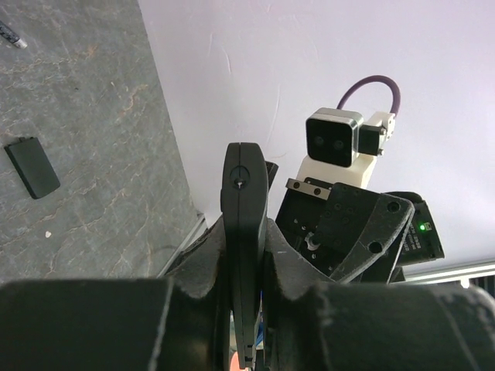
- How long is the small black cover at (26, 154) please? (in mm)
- Looks like 57mm.
